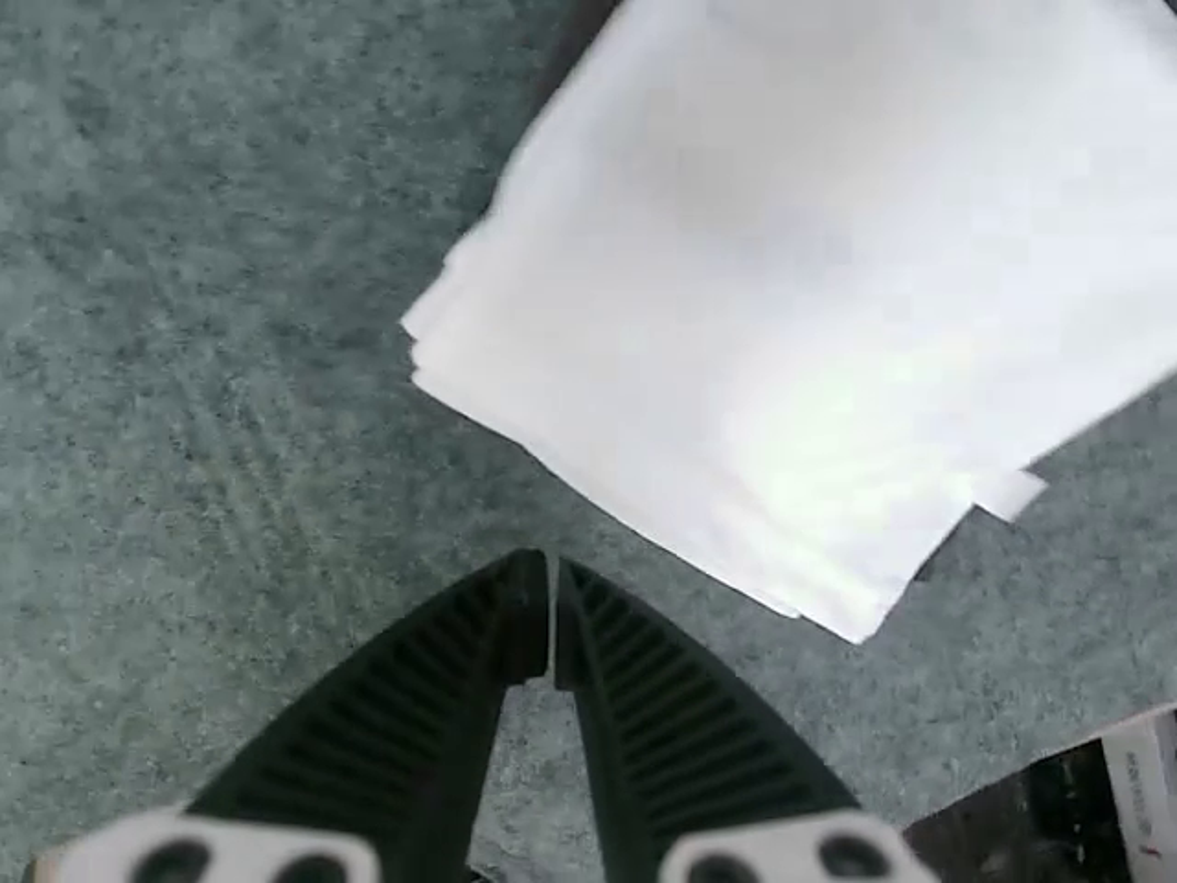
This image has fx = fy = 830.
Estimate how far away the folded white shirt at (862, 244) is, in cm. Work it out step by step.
Physical size ≈ 14.4 cm
Edge pixels: (584, 57), (1111, 411)
Size in pixels = √((1111 − 584)² + (411 − 57)²) = 635 px
Depth = focal length × physical size / size in pixels = 830 × 14.4 / 635 = 18.8 cm
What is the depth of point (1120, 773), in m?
0.965
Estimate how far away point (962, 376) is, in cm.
19.5
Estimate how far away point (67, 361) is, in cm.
23.0
